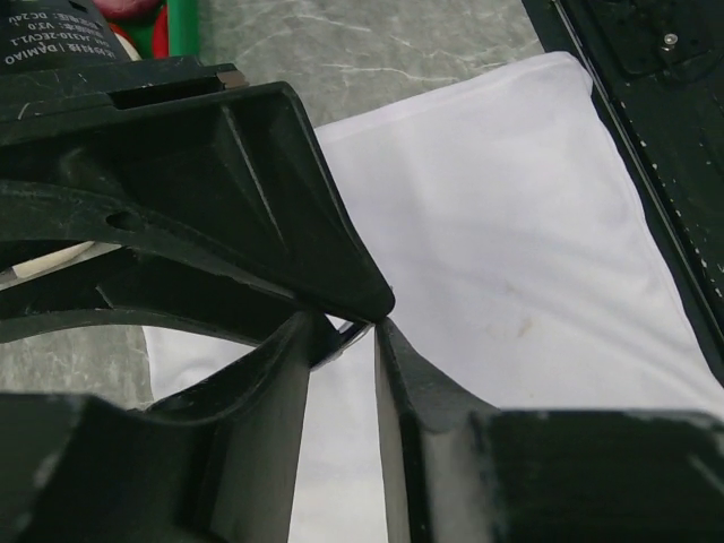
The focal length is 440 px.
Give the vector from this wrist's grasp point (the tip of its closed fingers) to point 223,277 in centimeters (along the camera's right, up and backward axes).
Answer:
(-4.6, 1.6, -1.9)

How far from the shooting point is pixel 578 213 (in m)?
0.341

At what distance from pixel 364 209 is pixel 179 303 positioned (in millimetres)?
241

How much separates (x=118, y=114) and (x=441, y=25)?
385 mm

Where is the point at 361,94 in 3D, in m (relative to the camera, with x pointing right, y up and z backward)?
(0.001, 0.167, -0.410)

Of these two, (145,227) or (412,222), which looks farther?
(412,222)

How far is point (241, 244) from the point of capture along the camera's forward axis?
0.121m

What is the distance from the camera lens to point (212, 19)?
46.7 centimetres

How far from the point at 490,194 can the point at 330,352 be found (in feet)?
0.805

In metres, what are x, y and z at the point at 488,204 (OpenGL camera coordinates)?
(0.103, 0.057, -0.358)

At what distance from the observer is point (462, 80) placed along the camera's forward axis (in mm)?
393

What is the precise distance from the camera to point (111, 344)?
1.320 feet

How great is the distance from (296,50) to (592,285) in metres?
0.347

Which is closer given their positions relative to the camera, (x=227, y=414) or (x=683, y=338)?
(x=227, y=414)

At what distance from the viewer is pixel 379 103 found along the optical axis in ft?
1.325

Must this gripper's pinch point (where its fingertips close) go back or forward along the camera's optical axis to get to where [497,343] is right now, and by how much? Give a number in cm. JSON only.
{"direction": "forward", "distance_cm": 18.4}

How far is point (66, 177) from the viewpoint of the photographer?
0.336 ft

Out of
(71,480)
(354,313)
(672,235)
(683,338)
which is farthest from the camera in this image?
(672,235)

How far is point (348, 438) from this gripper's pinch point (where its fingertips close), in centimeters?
21.9

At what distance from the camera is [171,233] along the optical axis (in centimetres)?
11.1

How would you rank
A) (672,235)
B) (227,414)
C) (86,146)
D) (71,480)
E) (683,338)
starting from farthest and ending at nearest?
1. (672,235)
2. (683,338)
3. (86,146)
4. (227,414)
5. (71,480)

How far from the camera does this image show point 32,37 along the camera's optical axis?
12.4 cm

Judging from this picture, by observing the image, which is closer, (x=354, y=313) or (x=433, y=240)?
(x=354, y=313)

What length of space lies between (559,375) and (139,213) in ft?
0.998

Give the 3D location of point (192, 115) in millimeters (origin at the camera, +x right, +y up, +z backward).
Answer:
(-46, 43, -120)

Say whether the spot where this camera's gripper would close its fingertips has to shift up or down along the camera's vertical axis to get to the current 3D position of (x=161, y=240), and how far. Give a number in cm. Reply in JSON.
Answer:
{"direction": "up", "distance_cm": 2.6}

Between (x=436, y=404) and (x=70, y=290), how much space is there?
0.433ft
